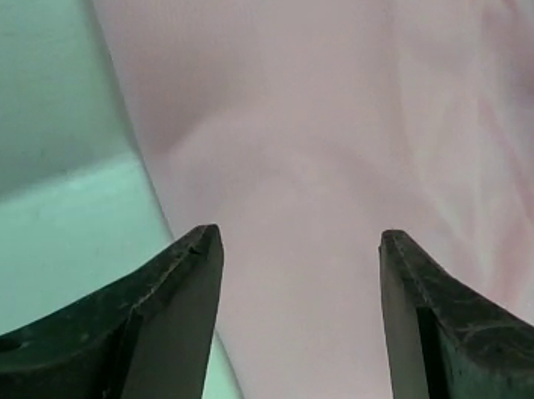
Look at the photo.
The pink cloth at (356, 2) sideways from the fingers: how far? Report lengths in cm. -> 1.6 cm to the right
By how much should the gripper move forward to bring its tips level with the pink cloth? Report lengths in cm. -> 7.5 cm
